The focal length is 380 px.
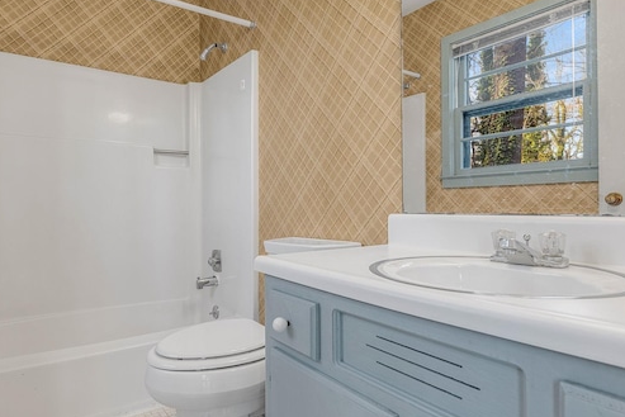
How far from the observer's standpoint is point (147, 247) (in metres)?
2.39

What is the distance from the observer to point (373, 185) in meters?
1.40

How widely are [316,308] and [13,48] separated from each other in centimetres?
228

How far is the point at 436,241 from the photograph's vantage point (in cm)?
120

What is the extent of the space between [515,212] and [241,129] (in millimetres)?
1452

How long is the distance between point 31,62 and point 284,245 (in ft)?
5.93

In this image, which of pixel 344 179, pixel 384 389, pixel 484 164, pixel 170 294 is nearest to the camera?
pixel 384 389

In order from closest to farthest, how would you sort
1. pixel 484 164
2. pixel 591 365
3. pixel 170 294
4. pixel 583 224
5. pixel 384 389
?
pixel 591 365 → pixel 384 389 → pixel 583 224 → pixel 484 164 → pixel 170 294

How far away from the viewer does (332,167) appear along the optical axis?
157cm

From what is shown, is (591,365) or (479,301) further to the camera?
(479,301)

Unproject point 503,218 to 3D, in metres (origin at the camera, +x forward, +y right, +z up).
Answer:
(1.06, 0.50, -0.03)

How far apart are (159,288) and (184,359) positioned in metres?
1.30

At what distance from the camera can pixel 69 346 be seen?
6.77 feet

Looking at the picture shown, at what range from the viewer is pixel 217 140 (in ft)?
7.67

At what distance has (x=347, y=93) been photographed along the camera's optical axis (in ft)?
4.87

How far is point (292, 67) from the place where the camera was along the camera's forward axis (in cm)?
176

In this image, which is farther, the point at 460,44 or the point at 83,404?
the point at 83,404

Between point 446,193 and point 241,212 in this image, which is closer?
point 446,193

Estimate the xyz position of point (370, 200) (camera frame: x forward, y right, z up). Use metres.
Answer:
(1.41, 0.20, 0.03)

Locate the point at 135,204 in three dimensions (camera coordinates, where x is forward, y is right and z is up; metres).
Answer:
(2.34, -1.14, 0.02)

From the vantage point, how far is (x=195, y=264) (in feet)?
8.35

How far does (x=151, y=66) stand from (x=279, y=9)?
1073mm

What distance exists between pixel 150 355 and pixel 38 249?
4.02ft
